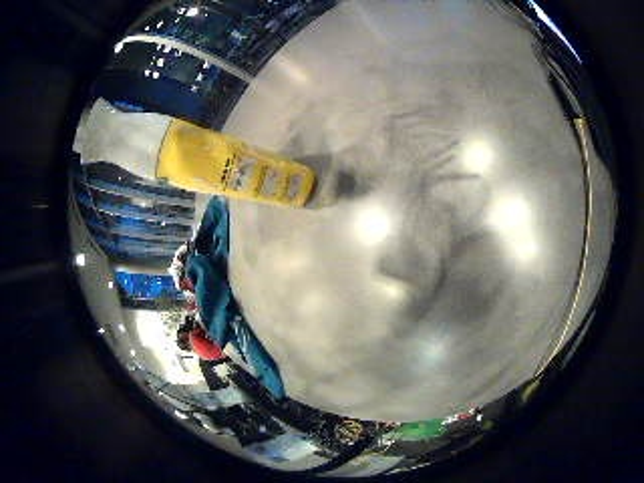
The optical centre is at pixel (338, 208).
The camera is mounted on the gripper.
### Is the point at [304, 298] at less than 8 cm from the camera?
no

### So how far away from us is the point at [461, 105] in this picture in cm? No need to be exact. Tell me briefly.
About 10 cm.

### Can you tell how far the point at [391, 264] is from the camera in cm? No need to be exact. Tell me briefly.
It's roughly 11 cm from the lens.

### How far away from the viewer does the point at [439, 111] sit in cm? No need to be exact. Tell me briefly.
Close to 11 cm.

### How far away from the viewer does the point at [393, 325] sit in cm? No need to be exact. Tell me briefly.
Close to 10 cm.

